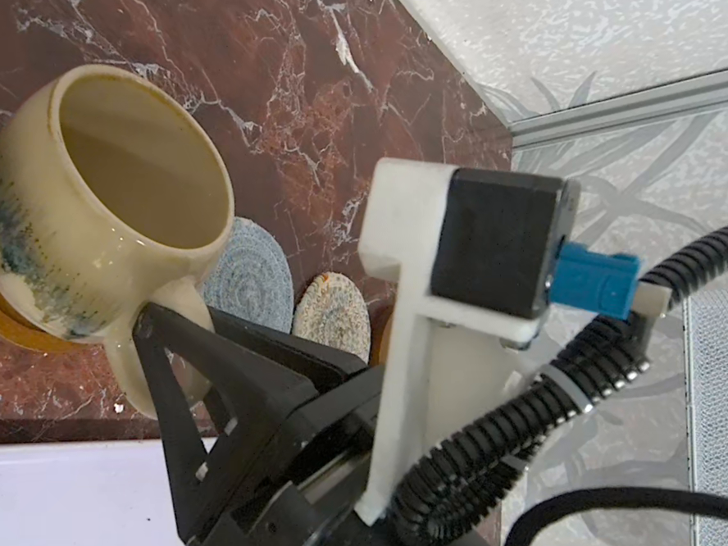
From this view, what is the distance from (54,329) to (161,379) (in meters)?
0.05

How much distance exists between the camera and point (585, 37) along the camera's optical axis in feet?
2.52

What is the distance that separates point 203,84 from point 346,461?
0.930 feet

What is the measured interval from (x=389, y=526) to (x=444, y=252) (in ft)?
0.24

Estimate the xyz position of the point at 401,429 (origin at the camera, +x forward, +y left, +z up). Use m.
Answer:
(0.151, -0.008, -0.039)

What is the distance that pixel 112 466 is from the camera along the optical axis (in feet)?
0.93

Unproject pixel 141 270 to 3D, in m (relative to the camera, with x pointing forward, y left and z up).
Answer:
(0.189, 0.081, 0.001)

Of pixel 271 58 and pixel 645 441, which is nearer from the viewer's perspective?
pixel 271 58

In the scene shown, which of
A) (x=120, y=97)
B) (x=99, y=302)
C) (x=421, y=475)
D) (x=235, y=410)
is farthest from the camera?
(x=120, y=97)

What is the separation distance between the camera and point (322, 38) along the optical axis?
0.49 metres

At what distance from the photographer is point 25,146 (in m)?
0.17

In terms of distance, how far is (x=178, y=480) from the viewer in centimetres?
18.2

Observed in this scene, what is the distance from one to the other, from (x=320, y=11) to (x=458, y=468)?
1.440 feet

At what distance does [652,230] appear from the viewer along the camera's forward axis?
861 millimetres

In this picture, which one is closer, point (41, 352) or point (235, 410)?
point (235, 410)

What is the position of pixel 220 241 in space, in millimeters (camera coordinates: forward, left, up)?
(216, 58, 12)

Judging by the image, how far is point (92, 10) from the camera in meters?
0.29

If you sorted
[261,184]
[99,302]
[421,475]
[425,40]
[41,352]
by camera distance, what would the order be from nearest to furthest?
[421,475] → [99,302] → [41,352] → [261,184] → [425,40]

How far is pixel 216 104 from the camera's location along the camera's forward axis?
1.233 ft

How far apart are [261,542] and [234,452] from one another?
33 mm

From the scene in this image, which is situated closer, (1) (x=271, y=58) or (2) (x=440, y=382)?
(2) (x=440, y=382)

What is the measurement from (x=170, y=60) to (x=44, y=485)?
0.25m

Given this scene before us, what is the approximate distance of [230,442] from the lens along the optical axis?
0.17m
